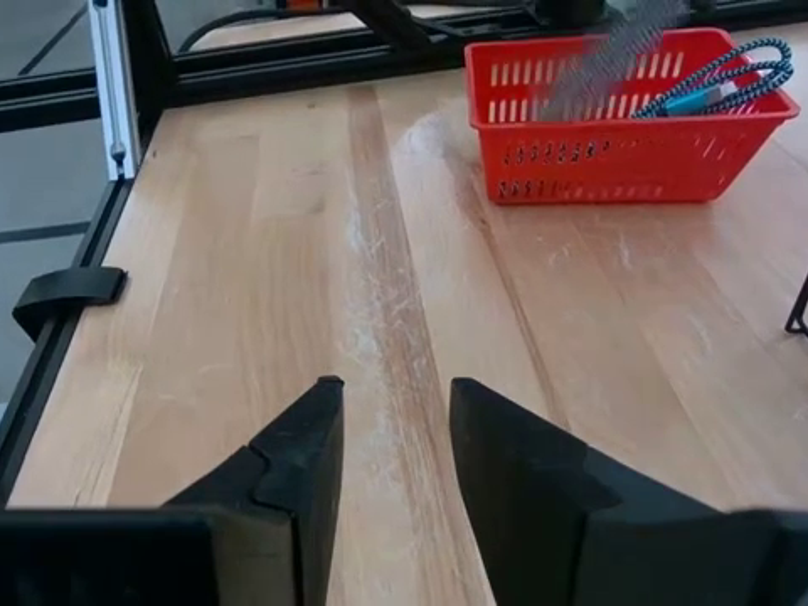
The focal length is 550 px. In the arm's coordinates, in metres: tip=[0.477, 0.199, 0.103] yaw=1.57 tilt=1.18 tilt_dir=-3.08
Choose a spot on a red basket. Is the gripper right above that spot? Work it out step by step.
Red basket: at (606, 157)
Where the gripper would land: (421, 590)
Gap right in the image ~ 0.121 m
Gap up in the image ~ 0.197 m
Image right, in the arm's axes = (cos(yaw), sin(yaw)) = (cos(1.57), sin(1.57)) = (0.001, 1.000)
Image up, in the arm's axes = (-sin(yaw), cos(yaw)) = (-1.000, 0.001)
Move = gap right * image right + gap up * image up = 0.121 * (0.001, 1.000) + 0.197 * (-1.000, 0.001) = (-0.197, 0.121) m
New position = tip + move = (0.477, 0.199) + (-0.197, 0.121) = (0.280, 0.320) m
Distance to move = sqrt((-0.197)**2 + 0.121**2) = 0.231 m
Lined up (within 0.02 m)? 0.231 >= 0.02, so no
